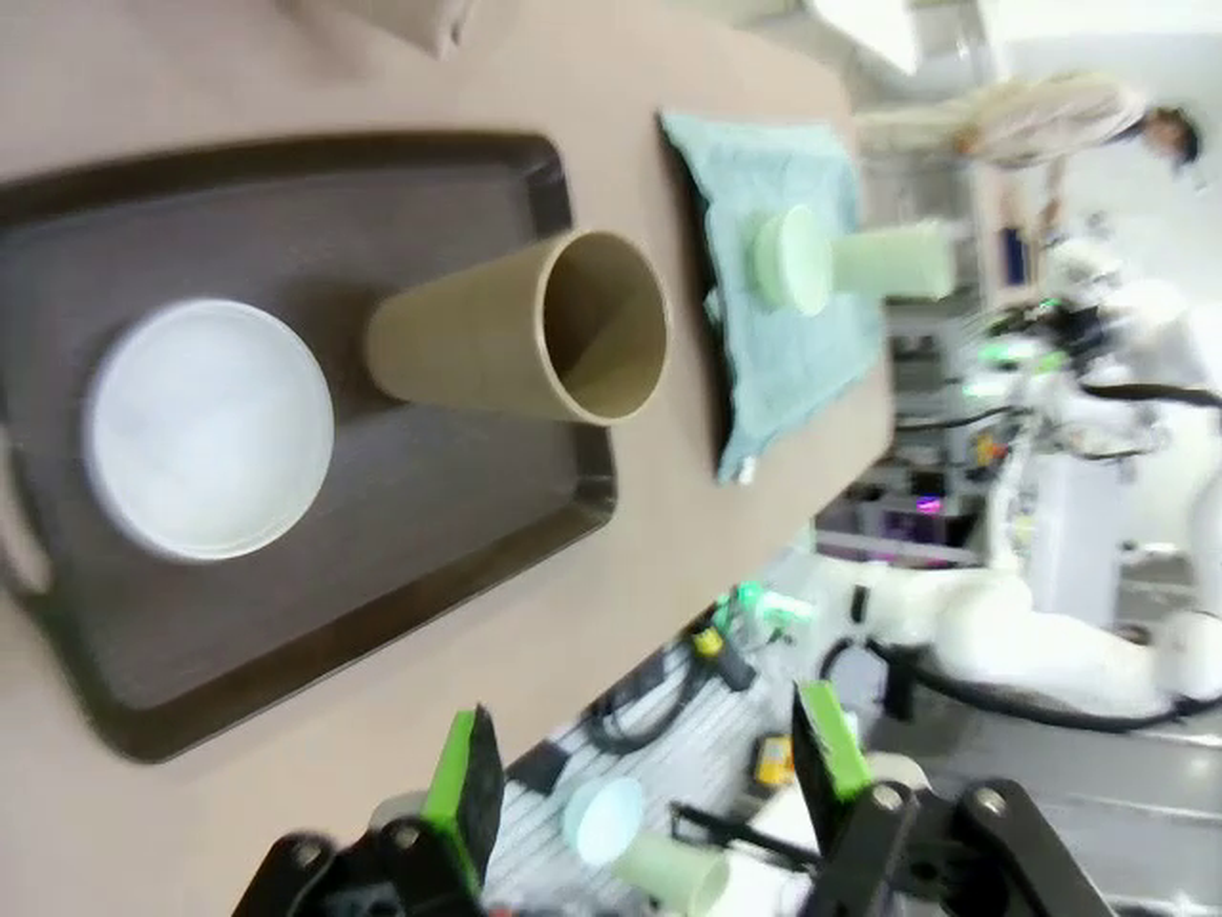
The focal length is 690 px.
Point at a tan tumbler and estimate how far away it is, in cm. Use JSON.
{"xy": [514, 350], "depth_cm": 29.0}
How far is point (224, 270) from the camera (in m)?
0.325
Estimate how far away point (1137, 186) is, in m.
2.592
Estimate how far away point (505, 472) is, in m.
0.518
